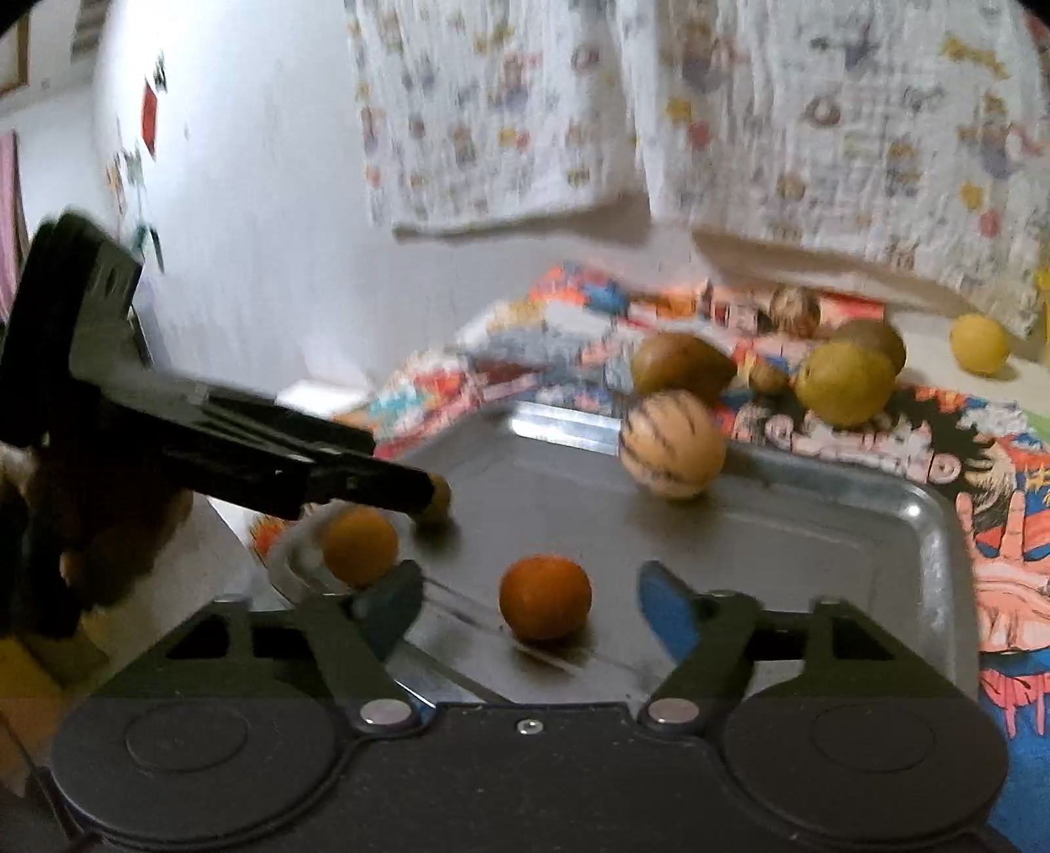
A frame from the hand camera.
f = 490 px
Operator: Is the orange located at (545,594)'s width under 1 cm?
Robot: no
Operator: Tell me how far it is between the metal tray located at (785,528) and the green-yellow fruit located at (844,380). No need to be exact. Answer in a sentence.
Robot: The Euclidean distance from the metal tray located at (785,528) to the green-yellow fruit located at (844,380) measures 11 cm.
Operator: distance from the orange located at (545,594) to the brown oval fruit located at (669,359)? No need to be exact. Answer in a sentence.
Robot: The Euclidean distance from the orange located at (545,594) to the brown oval fruit located at (669,359) measures 19 cm.
